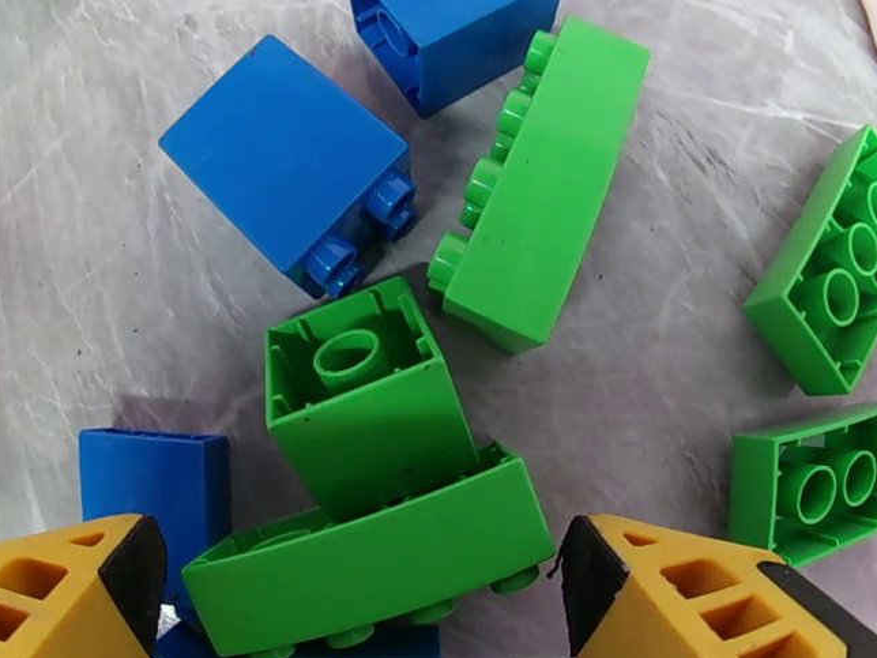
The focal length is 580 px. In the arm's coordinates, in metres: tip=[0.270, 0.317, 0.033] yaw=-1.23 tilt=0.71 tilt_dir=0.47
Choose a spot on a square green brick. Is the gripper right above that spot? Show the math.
Square green brick: at (364, 393)
Going straight down, the gripper lands at: (369, 550)
Error right in the picture ~ 0.000 m
Error up in the picture ~ 0.028 m
Picture right, in the arm's axes = (cos(yaw), sin(yaw)) = (cos(-1.23), sin(-1.23)) = (0.334, -0.942)
Picture up, in the arm's axes = (-sin(yaw), cos(yaw)) = (0.942, 0.334)
Move = error right * picture right + error up * picture up = 0.000 * (0.334, -0.942) + 0.028 * (0.942, 0.334) = (0.026, 0.009) m
New position = tip + move = (0.270, 0.317) + (0.026, 0.009) = (0.296, 0.326) m
Length of the move = sqrt(0.026**2 + 0.009**2) = 0.028 m
Lined up (within 0.02 m)? 0.028 >= 0.02, so no
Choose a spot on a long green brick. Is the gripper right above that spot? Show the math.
Long green brick: at (369, 570)
Going straight down, the gripper lands at: (369, 550)
Error right in the picture ~ 0.001 m
Error up in the picture ~ -0.003 m
Picture right, in the arm's axes = (cos(yaw), sin(yaw)) = (cos(-1.23), sin(-1.23)) = (0.334, -0.942)
Picture up, in the arm's axes = (-sin(yaw), cos(yaw)) = (0.942, 0.334)
Move = error right * picture right + error up * picture up = 0.001 * (0.334, -0.942) + (-0.003) * (0.942, 0.334) = (-0.002, -0.002) m
New position = tip + move = (0.270, 0.317) + (-0.002, -0.002) = (0.268, 0.315) m
Length of the move = sqrt((-0.002)**2 + (-0.002)**2) = 0.003 m
Lined up (within 0.02 m)? 0.003 < 0.02, so yes
